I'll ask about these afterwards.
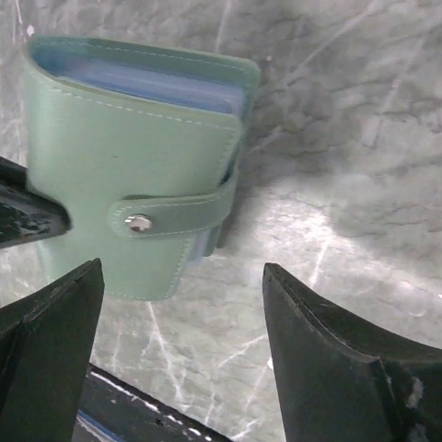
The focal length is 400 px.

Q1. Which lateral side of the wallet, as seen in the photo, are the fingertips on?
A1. right

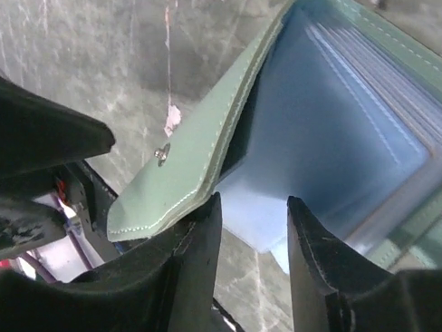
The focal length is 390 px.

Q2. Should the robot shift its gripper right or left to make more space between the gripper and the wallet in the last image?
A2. left

